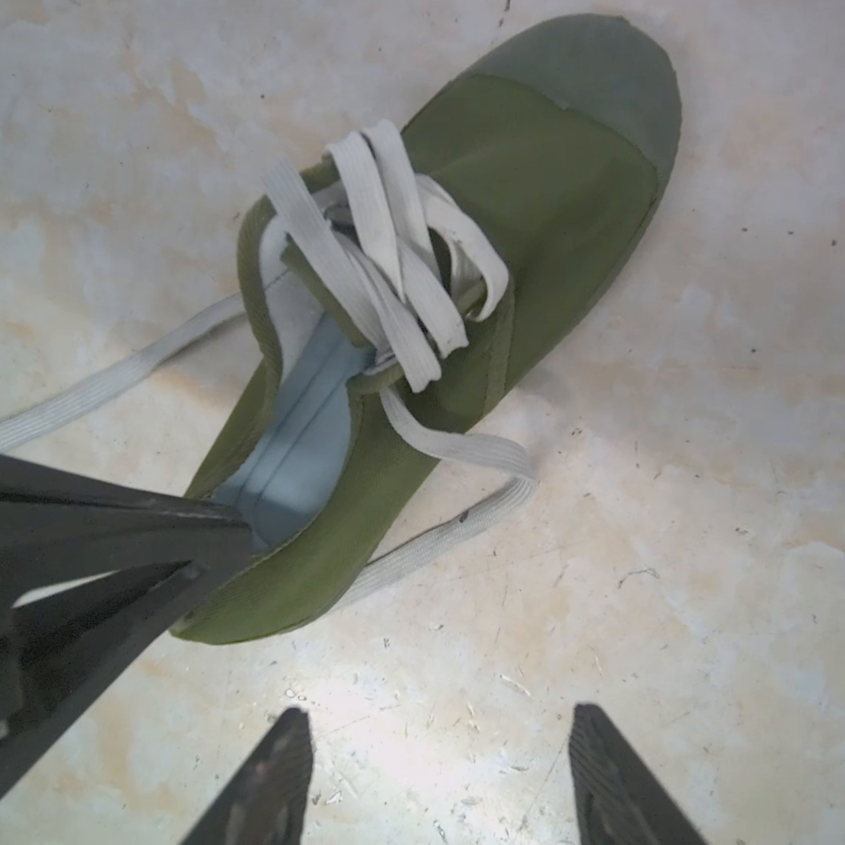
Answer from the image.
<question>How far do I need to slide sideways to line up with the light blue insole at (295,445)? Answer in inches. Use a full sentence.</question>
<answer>The horizontal offset in the image from the tool tip to the light blue insole at (295,445) is 2 in to the left.</answer>
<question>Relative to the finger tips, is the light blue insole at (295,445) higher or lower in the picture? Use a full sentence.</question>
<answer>In the picture, the light blue insole at (295,445) appears higher than the finger tips.</answer>
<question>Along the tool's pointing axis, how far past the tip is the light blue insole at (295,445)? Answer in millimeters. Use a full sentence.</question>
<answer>The approach-axis offset between the TCP and the light blue insole at (295,445) is 74 mm.</answer>
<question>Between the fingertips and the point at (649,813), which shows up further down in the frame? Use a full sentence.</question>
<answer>In the frame, the point at (649,813) appears further down.</answer>
